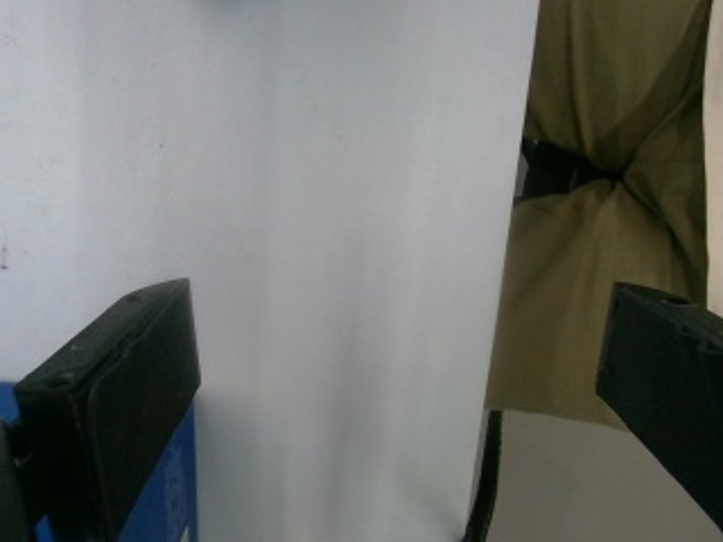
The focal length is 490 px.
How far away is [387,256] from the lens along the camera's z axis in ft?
0.712

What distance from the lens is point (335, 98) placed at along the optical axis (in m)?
0.205

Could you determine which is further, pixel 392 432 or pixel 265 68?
pixel 392 432

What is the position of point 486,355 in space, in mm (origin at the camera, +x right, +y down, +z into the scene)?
(58, 39, 227)

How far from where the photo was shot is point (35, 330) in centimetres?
21.6

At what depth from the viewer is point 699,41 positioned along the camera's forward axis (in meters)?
0.287

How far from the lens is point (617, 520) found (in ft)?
3.281

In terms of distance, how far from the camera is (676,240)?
0.302 m

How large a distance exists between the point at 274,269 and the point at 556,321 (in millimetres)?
191

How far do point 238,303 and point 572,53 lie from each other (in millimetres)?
263

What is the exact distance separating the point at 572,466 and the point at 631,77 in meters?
0.873

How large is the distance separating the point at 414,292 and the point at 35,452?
173 mm

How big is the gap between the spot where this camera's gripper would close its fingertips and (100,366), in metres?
0.064

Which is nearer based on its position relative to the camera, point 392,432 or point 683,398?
point 683,398

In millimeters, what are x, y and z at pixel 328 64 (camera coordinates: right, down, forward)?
(-14, -86, 202)

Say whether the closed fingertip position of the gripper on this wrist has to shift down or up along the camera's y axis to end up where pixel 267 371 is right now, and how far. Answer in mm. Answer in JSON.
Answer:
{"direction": "down", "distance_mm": 39}

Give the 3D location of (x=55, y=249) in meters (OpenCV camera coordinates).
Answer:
(-0.134, -0.009, 0.210)

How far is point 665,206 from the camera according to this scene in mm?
299

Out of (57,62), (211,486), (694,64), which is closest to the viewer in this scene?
(57,62)

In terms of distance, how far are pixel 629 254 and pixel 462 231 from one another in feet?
0.504

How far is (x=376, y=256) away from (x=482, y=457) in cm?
12.2

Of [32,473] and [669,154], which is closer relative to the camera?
[32,473]

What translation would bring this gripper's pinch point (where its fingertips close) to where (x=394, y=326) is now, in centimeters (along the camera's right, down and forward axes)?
(0.8, 1.8, 10.9)

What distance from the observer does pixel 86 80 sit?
199mm

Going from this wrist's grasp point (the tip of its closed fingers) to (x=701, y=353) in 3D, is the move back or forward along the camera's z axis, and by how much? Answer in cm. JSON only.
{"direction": "back", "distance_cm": 4.3}

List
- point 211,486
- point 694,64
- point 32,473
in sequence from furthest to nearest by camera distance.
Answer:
1. point 694,64
2. point 211,486
3. point 32,473

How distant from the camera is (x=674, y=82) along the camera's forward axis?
11.81 inches
